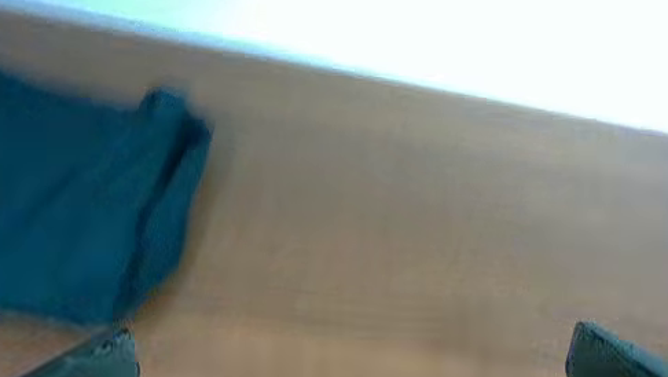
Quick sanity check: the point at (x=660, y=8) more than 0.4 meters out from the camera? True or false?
true
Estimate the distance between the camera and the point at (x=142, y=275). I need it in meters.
0.309 meters
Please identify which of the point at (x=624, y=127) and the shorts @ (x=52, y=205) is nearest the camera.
the shorts @ (x=52, y=205)
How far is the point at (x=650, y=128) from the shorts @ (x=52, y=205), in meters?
0.751 meters
